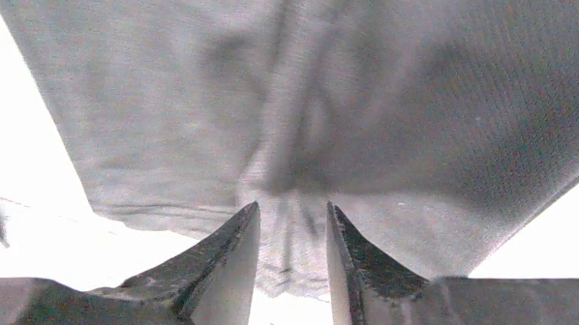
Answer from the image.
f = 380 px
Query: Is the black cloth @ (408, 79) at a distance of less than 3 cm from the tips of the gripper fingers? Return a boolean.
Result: false
